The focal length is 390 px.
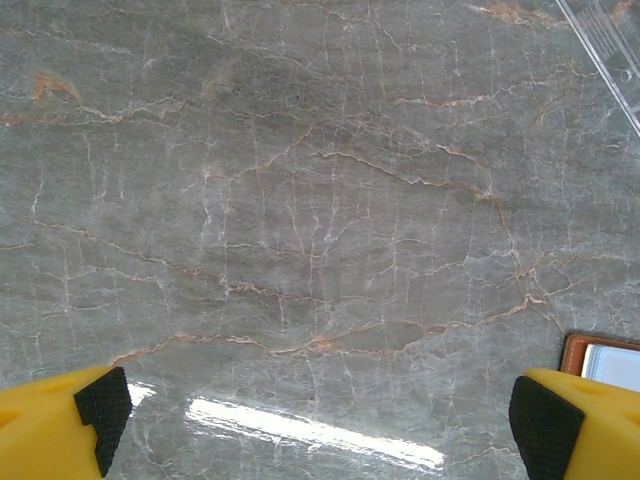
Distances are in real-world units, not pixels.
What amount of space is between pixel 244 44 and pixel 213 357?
15.8cm

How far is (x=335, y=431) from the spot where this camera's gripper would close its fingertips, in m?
0.14

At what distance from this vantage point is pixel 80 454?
3.02 inches

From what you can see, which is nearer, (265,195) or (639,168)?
(265,195)

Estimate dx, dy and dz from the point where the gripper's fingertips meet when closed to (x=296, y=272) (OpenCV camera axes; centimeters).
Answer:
(-1.1, -1.8, 11.1)

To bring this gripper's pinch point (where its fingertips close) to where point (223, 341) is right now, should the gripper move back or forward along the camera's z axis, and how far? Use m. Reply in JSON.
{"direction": "forward", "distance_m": 0.107}

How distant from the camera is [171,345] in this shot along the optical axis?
0.642 feet

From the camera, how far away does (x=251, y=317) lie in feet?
0.66

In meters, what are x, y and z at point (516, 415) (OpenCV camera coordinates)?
(0.047, 0.041, 0.092)

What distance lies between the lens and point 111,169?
0.19 meters

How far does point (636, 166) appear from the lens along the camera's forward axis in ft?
0.78

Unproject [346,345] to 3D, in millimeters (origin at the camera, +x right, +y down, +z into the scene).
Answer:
(17, 56, 211)

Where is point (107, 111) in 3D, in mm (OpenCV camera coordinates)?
(-99, -62, 186)

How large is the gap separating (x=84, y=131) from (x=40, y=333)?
9.8cm

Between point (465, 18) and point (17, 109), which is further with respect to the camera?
point (465, 18)

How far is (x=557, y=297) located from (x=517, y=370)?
0.05 metres

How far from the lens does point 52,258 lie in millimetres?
185

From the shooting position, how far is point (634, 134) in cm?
23.6

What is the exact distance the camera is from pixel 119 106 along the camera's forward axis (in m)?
0.19

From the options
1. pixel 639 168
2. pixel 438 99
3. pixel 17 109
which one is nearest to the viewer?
pixel 17 109

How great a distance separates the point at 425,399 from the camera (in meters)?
0.22

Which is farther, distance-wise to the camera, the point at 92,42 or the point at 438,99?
the point at 438,99

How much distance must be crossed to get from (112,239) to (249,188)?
0.07 meters

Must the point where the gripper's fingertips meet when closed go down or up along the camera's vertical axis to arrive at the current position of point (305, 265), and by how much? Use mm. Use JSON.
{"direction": "up", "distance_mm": 22}

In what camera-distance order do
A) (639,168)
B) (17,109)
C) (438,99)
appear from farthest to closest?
(639,168) → (438,99) → (17,109)

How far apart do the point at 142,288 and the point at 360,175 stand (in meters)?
0.12

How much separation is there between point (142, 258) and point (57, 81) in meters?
0.09
